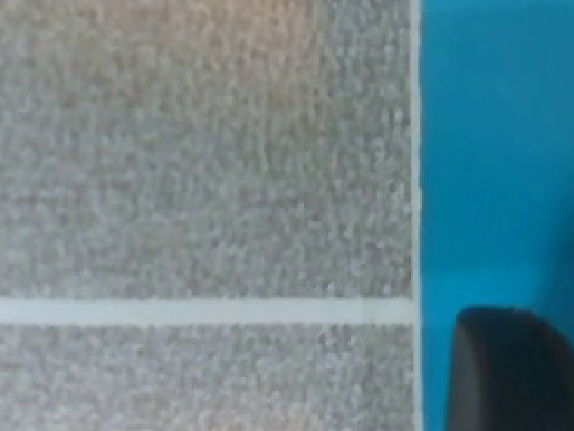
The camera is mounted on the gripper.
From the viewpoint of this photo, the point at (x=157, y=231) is 134 mm away.
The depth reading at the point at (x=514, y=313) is 115 mm.
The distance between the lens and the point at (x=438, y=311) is 130 mm.
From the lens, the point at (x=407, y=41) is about 130 mm away.
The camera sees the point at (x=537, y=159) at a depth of 127 mm.
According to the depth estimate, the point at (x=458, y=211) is 128 mm from the camera.
